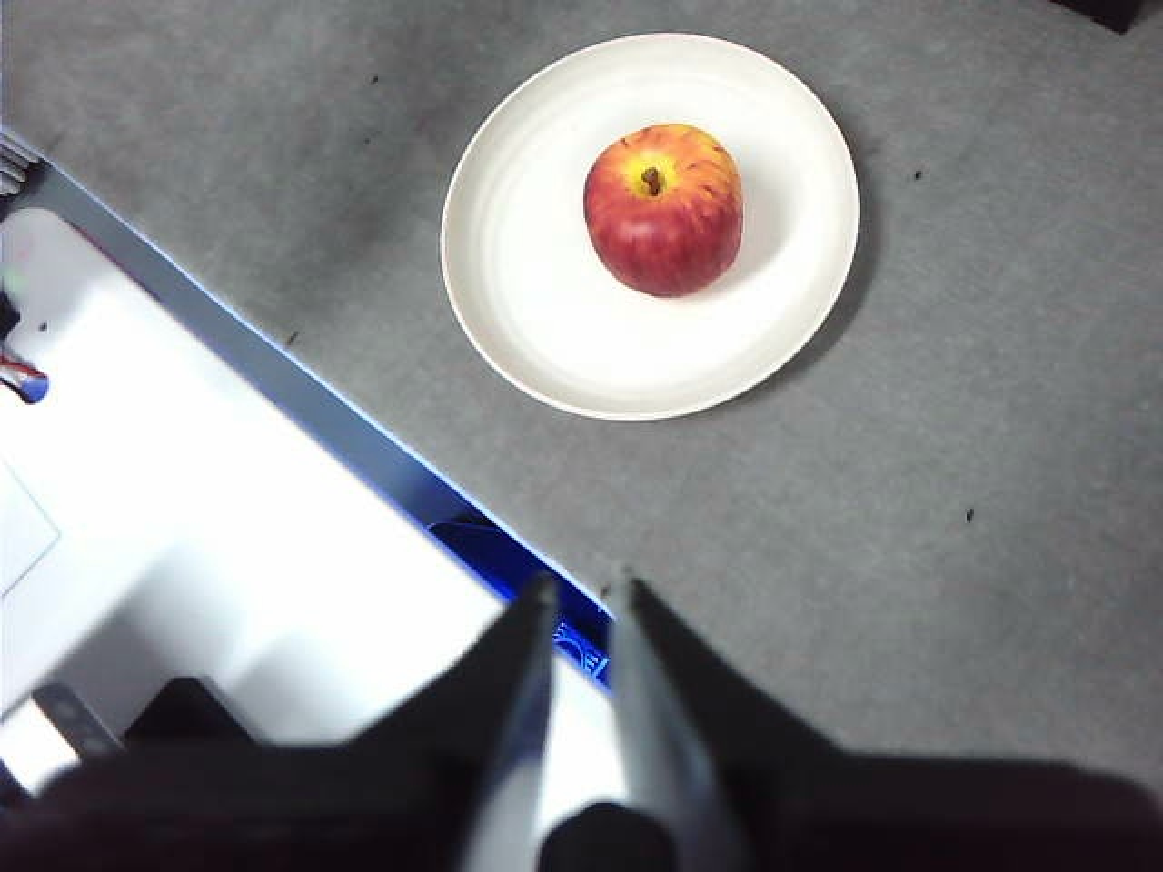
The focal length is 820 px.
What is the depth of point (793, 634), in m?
0.360
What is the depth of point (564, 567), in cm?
38.6
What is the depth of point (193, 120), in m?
0.486
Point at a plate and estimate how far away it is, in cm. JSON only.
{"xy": [591, 346], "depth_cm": 40.1}
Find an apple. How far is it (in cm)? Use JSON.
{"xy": [664, 189], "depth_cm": 35.0}
